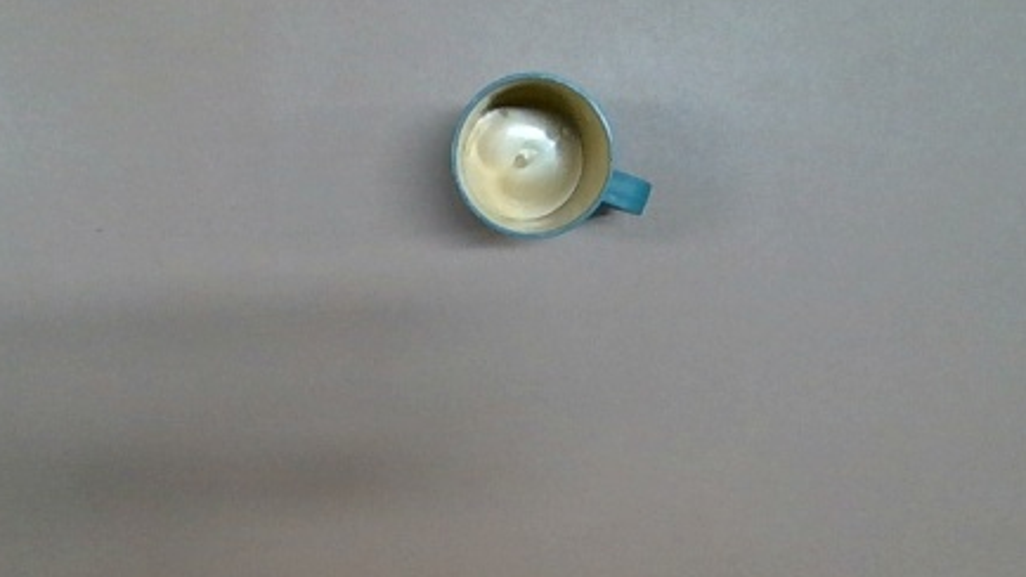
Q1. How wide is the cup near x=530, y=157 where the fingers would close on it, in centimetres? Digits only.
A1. 9.1

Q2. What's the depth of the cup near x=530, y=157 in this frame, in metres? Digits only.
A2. 0.553

